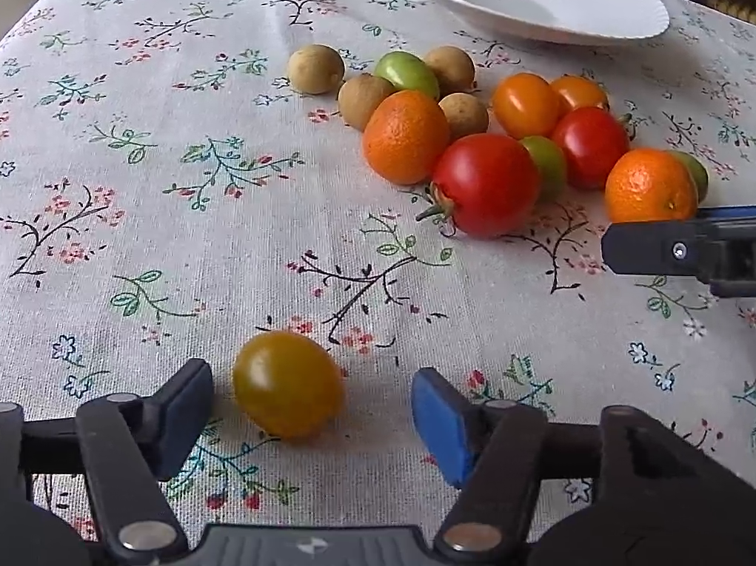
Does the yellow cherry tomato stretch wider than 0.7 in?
Yes.
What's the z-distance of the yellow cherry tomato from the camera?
About 5.4 in.
